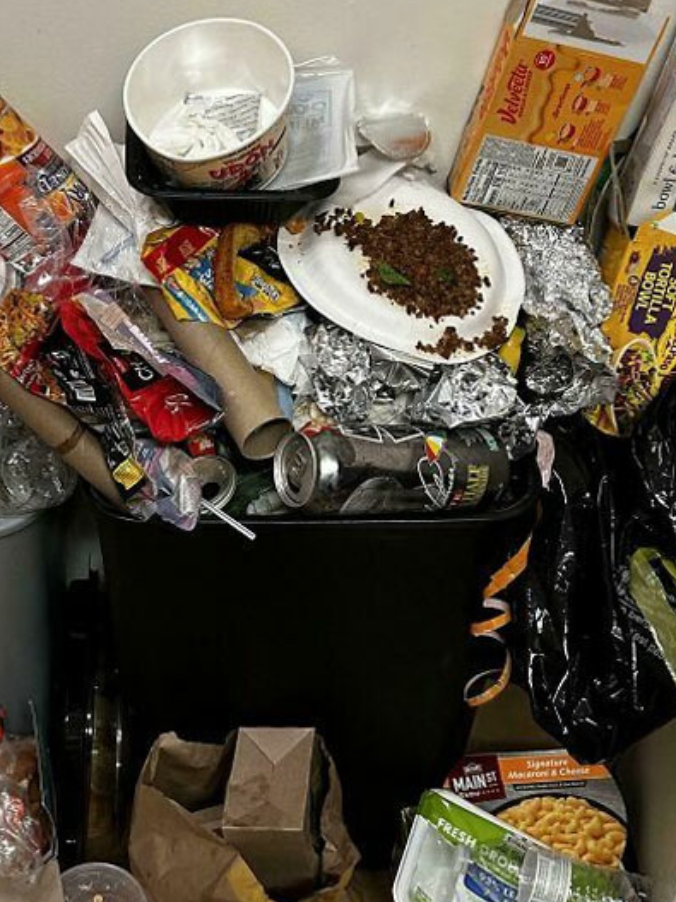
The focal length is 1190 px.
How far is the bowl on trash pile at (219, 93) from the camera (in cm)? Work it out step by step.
Edge pixels: (208, 18), (208, 190)
Real span: about 16.2 cm
Span in pixels = 190 - 18 = 172 px
Depth = focal length * real span / span in pixels = 1190 * 16.2 / 172 = 112.1 cm
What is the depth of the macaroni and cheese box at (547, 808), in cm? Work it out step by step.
Edge pixels: (452, 770), (627, 840)
Real span: about 22.4 cm
Span in pixels = sqrt((627 - 452)^2 + (840 - 770)^2) = 188 px
Depth = focal length * real span / span in pixels = 1190 * 22.4 / 188 = 141.8 cm
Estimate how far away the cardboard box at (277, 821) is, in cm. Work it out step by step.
Edge pixels: (272, 727), (270, 894)
Real span: about 17.6 cm
Span in pixels = sqrt((272 - 270)^2 + (894 - 727)^2) = 167 px
Depth = focal length * real span / span in pixels = 1190 * 17.6 / 167 = 125.4 cm
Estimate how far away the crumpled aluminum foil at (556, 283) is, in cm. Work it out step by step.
Edge pixels: (502, 219), (609, 366)
Real span: about 17.7 cm
Span in pixels = sqrt((609 - 502)^2 + (366 - 219)^2) = 182 px
Depth = focal length * real span / span in pixels = 1190 * 17.7 / 182 = 115.7 cm
